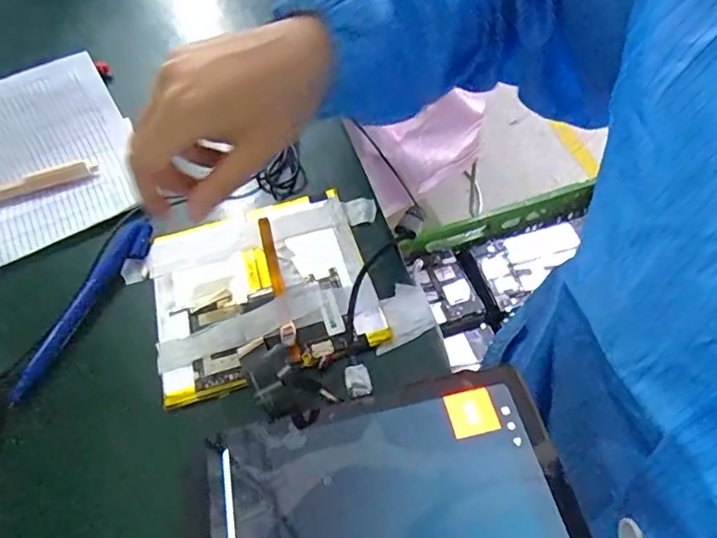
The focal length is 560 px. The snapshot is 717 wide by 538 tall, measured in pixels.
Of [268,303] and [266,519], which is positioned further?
[268,303]

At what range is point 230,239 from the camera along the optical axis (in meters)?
0.37

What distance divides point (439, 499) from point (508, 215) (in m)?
0.84

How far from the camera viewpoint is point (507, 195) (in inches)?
51.51

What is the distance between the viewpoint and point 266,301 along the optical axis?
33.3cm

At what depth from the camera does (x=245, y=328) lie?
1.059ft

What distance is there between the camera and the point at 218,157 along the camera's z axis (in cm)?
31.2

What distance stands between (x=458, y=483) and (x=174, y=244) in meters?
0.23

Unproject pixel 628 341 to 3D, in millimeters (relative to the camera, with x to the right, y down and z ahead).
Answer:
(114, 31, 237)

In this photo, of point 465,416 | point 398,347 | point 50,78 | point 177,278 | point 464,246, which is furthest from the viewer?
point 464,246

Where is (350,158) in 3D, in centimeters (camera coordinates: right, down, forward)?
(-0.6, -7.9, 39.8)

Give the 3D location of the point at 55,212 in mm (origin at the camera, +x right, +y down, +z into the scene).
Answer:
(-217, -40, 401)

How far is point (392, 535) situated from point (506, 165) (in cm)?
114.8

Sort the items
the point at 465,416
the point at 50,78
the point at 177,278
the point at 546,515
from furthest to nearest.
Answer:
the point at 50,78
the point at 177,278
the point at 465,416
the point at 546,515

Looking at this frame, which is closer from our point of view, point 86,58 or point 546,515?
point 546,515

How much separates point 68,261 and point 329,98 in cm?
22.3

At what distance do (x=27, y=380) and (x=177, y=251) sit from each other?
11.2 cm

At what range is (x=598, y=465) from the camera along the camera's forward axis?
0.952 feet

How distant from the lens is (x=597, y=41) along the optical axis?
32.1 cm

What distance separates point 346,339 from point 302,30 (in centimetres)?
16.2

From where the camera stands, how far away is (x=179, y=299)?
34.3cm

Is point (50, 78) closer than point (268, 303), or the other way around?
point (268, 303)

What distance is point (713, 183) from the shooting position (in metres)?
0.20
